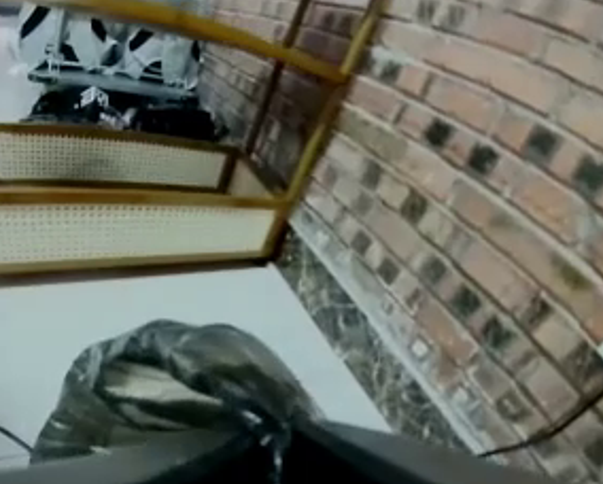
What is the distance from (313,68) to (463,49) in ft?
0.794

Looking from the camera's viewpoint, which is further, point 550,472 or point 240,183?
point 240,183

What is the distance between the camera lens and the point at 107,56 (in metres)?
0.986

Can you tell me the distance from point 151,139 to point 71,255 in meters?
0.355

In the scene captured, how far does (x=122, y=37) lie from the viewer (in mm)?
977

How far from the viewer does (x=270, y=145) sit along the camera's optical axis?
0.835 metres

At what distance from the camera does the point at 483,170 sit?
428 millimetres

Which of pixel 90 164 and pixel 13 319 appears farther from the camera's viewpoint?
pixel 90 164

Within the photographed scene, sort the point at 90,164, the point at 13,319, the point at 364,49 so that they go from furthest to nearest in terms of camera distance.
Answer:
the point at 90,164 → the point at 364,49 → the point at 13,319

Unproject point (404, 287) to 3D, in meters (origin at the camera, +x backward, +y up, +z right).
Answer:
(-0.531, -0.077, 0.176)

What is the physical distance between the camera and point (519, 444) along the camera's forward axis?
0.364m

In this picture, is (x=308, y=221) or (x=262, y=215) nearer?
(x=262, y=215)

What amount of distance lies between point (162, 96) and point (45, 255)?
936 millimetres

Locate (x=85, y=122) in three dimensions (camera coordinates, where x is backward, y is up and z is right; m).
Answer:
(-0.832, 0.373, -0.646)

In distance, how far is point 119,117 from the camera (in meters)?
0.952

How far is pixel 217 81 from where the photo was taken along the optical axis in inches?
42.91

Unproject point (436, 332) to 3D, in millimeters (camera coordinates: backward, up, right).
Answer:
(-483, -143, 218)

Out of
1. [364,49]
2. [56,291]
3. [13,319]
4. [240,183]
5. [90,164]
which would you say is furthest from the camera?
[240,183]

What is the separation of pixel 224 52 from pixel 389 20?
0.736m

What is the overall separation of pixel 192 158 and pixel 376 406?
713 millimetres

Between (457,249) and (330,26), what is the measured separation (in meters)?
0.561

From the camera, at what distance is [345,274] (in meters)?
0.635

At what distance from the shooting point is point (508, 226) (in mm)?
402
